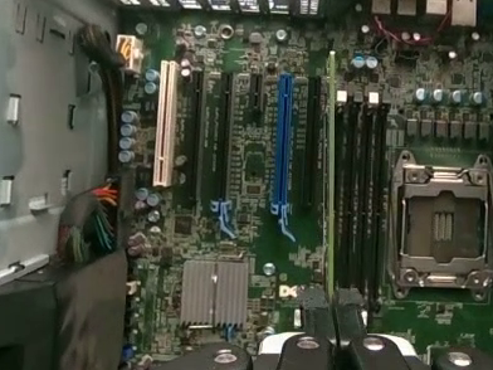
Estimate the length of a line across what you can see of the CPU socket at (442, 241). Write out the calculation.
Physical size ≈ 8.3 cm
Endpoints: (441, 287), (444, 168)
Apparent size = √((444 - 441)² + (287 - 168)²) = 119 px
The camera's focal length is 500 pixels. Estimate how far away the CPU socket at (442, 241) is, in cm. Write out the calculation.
Distance = focal length × physical size / apparent size = 500 × 8.3 / 119 = 34.9 cm
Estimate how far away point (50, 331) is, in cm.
22.7
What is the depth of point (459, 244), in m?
0.349
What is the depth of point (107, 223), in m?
0.318
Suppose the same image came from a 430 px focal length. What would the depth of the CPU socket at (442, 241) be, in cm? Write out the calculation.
Distance = focal length × physical size / apparent size = 430 × 8.3 / 119 = 30.0 cm
